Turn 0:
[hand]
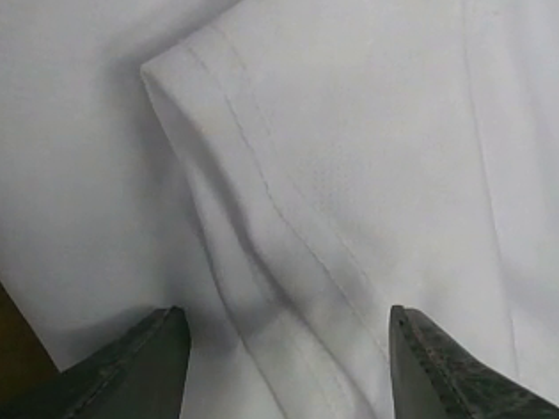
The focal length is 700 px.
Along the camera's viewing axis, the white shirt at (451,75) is 17.5 cm out.
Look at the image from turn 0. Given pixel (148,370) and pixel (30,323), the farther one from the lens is pixel (30,323).
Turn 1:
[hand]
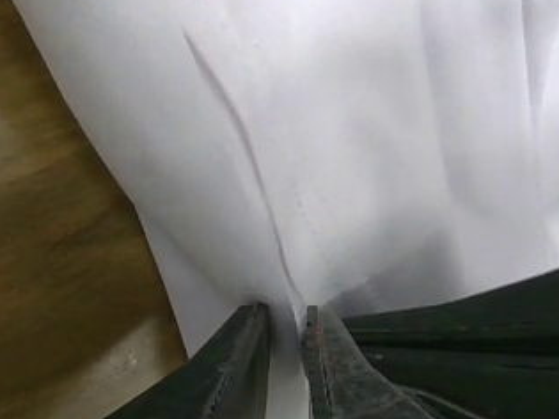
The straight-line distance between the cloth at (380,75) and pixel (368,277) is 5.6 cm.
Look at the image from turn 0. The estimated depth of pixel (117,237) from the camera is 14.0 cm.
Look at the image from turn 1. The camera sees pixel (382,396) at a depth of 9.1 cm.
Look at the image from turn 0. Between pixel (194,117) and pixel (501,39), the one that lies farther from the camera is pixel (501,39).
